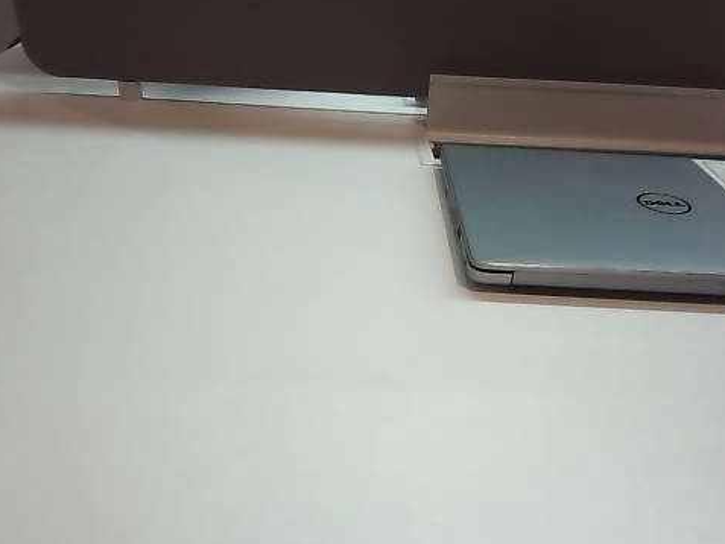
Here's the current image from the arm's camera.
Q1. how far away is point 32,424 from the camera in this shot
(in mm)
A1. 317

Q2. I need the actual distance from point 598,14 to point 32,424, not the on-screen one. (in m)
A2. 0.637

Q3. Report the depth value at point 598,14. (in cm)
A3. 70.4

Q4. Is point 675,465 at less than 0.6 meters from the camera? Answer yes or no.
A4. Yes

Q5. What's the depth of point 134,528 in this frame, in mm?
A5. 270

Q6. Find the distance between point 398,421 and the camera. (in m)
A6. 0.332

